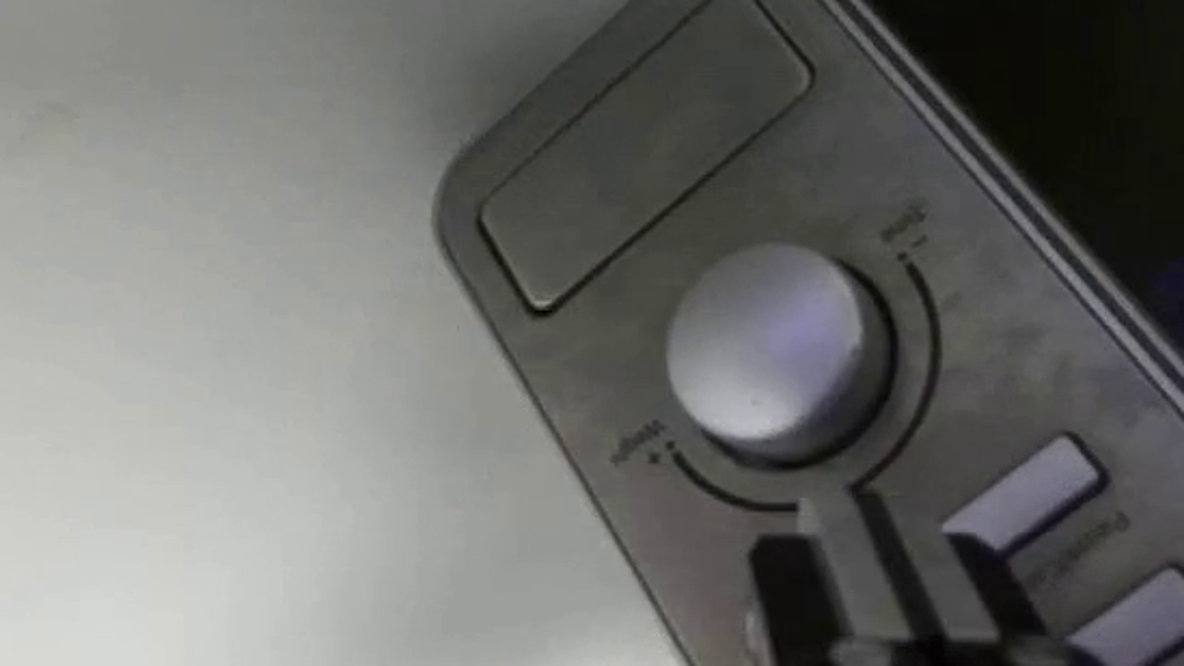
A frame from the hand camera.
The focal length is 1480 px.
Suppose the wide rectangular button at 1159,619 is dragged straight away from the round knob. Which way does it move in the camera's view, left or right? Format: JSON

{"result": "right"}

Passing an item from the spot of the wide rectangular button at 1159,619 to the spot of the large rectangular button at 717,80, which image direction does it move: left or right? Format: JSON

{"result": "left"}

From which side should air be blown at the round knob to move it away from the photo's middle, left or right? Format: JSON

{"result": "left"}

